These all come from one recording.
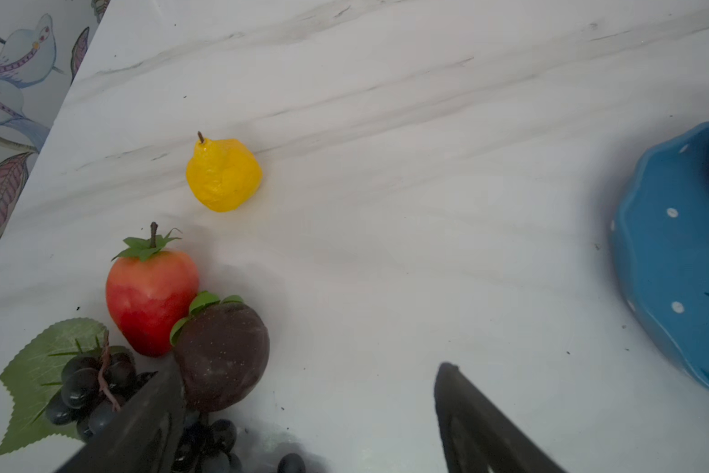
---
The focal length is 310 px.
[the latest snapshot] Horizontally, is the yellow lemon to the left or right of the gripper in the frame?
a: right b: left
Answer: b
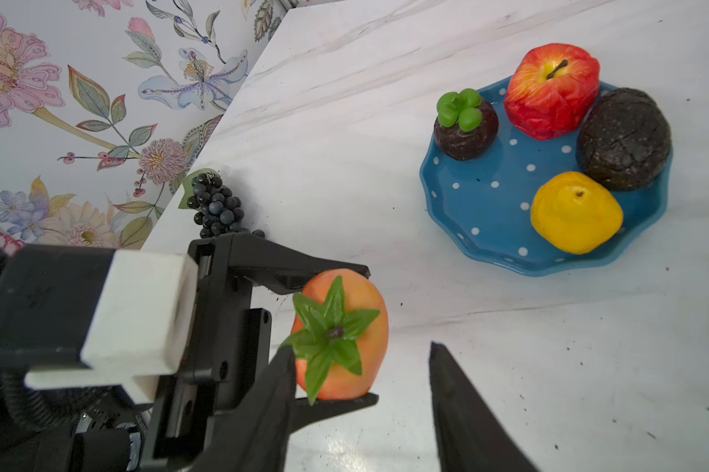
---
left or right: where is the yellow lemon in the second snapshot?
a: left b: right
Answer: b
